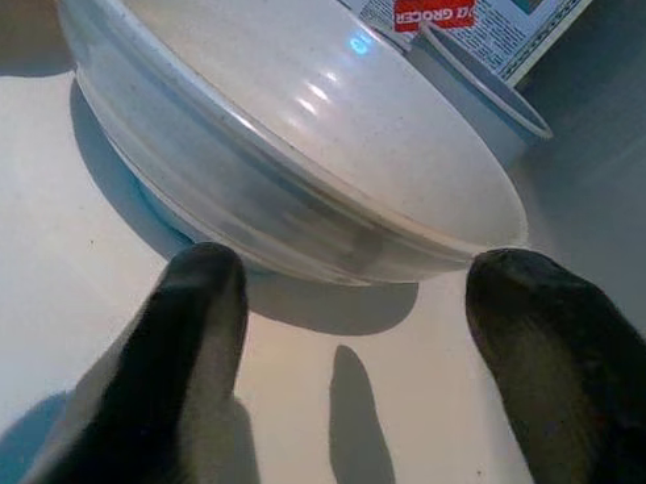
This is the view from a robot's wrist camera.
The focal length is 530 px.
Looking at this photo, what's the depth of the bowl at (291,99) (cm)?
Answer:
22.3
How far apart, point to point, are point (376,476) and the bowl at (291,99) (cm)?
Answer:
14.8
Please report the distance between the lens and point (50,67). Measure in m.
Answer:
0.179
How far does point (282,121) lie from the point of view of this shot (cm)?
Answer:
21.9
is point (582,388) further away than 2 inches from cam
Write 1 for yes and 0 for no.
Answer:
1
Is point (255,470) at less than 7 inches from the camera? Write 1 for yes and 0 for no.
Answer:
1
